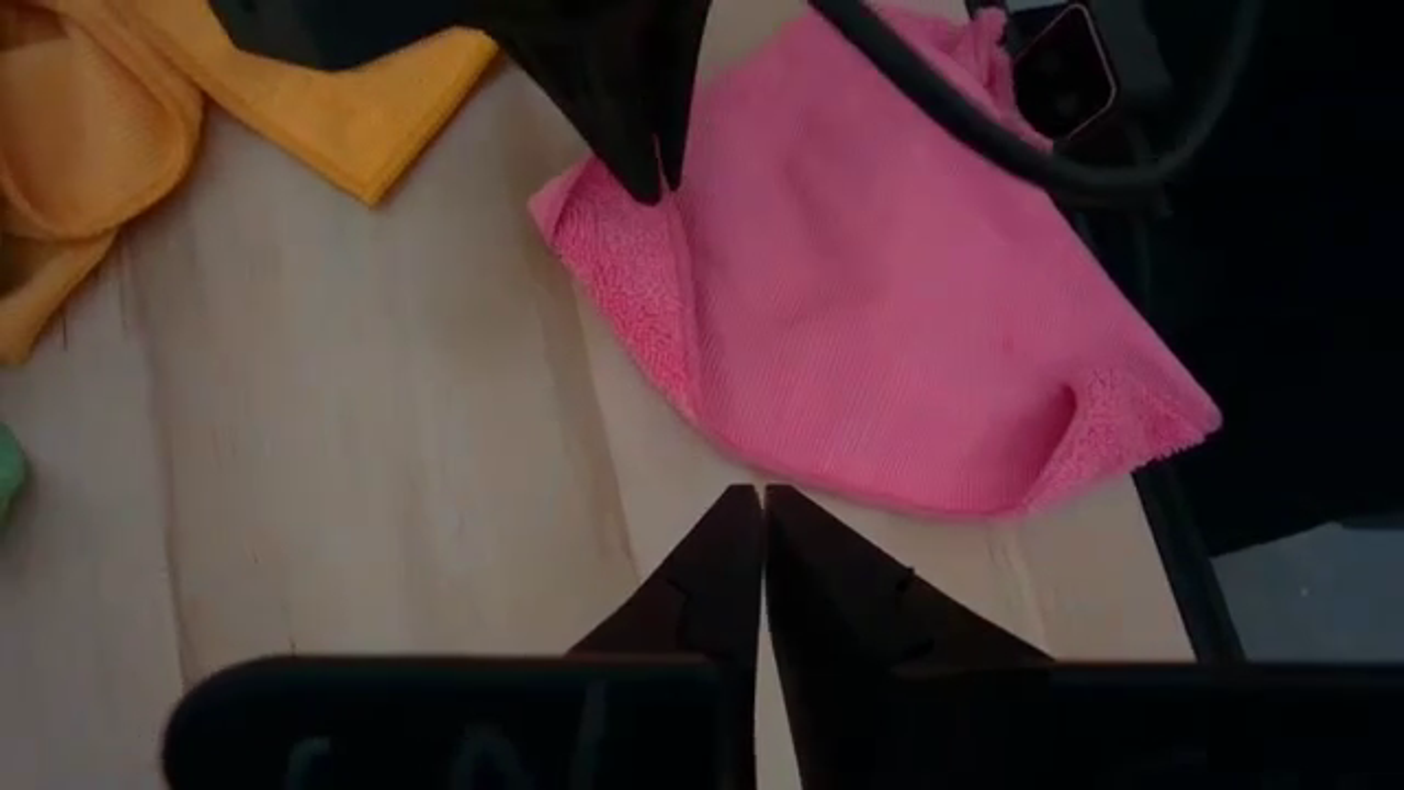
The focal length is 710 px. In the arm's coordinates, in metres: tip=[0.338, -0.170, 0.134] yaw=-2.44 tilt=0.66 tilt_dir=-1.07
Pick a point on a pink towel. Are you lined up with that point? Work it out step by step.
Pink towel: at (865, 308)
Spot straight below the gripper: (676, 575)
Error right in the image ≈ 0.069 m
Error up in the image ≈ 0.099 m
Image right, in the arm's axes = (cos(yaw), sin(yaw)) = (cos(-2.44), sin(-2.44)) = (-0.764, -0.645)
Image up, in the arm's axes = (-sin(yaw), cos(yaw)) = (0.645, -0.764)
Move = error right × image right + error up × image up = 0.069 × (-0.764, -0.645) + 0.099 × (0.645, -0.764) = (0.011, -0.120) m
Goal = tip + move = (0.338, -0.170) + (0.011, -0.120) = (0.349, -0.290) m
Distance to move = √(0.011² + (-0.120)²) = 0.121 m
Lined up (within 0.02 m)? 0.121 ≥ 0.02, so no
